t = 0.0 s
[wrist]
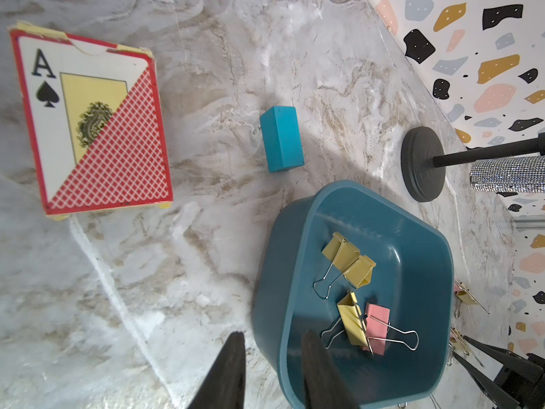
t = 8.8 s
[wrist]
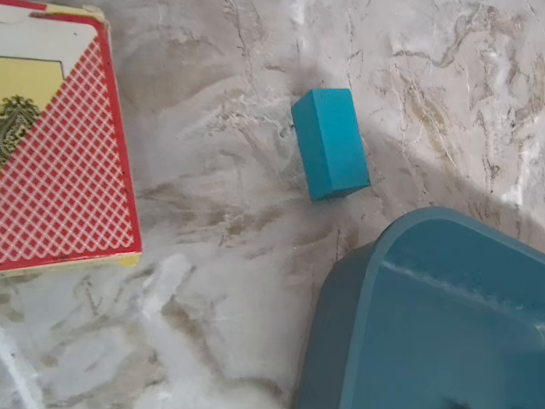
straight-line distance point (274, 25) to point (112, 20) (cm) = 8.1
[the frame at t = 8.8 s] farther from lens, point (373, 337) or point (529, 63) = point (529, 63)
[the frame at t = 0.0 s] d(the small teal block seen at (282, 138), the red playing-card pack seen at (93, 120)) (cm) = 13.0
